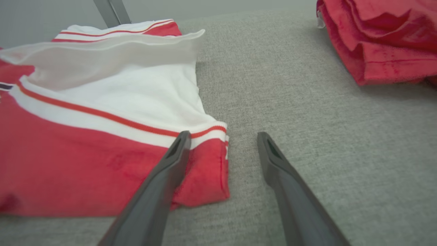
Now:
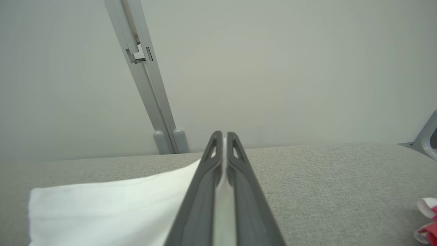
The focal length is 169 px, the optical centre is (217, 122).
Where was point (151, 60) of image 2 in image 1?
out of view
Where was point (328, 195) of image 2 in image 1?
[260, 17]
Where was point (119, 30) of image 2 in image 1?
out of view
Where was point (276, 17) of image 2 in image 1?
out of view
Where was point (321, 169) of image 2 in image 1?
[260, 9]
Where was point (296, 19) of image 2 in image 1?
out of view
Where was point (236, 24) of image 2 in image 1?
out of view
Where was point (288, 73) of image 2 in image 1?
out of view
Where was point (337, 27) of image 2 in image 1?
out of view
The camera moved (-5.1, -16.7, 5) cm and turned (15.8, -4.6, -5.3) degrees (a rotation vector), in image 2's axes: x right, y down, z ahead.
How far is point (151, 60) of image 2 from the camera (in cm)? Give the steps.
In image 1: out of view, so can't triangulate
Depth ≈ 46.1 cm
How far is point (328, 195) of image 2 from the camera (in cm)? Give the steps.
In image 1: (260, 17)
Lens distortion: small
Without the rotation = (260, 17) rotated by (-15.8, 4.6, 5.3) degrees = (276, 76)
Shift in y = 76 − 195 = -119 px
Pixels from centre = 76 − 122 = -46 px
Depth = (focal length × move down − pixels from centre × move ahead) / shift = (169 × (-16.7) − (-46) × 5) / (-119) = (-2822.3 − (-230)) / (-119) = -2592.3 / (-119) = 21.8 cm
